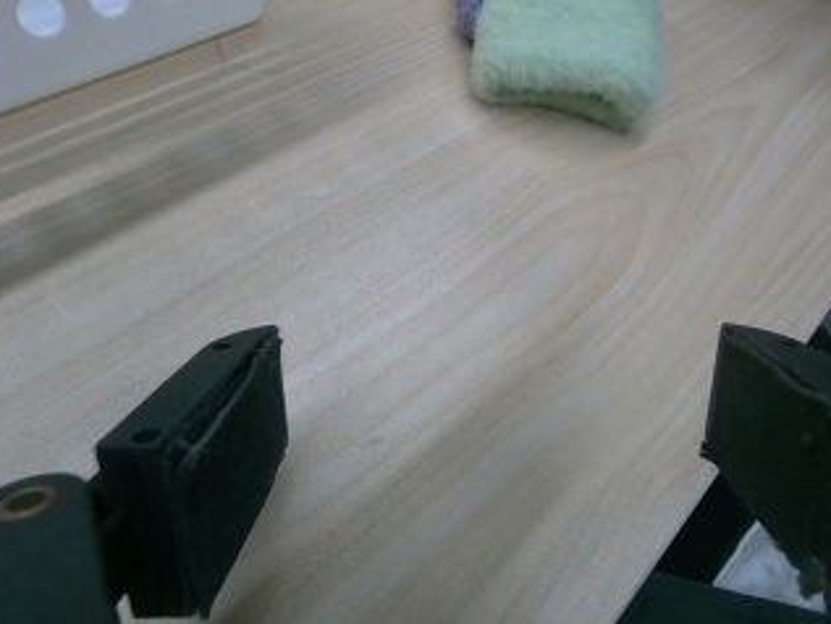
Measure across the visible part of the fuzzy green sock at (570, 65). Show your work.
Physical size ≈ 5.9 cm
Endpoints: (473, 65), (659, 65)
Size in pixels = 659 - 473 = 186 px
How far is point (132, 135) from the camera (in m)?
0.137
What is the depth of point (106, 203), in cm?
12.7
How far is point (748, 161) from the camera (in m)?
0.194
